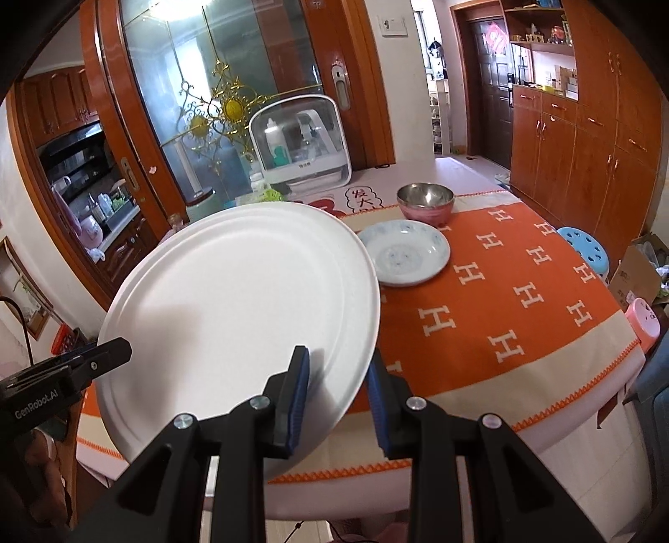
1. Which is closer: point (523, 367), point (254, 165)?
point (523, 367)
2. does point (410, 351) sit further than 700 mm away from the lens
no
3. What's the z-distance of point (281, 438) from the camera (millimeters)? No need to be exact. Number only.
66
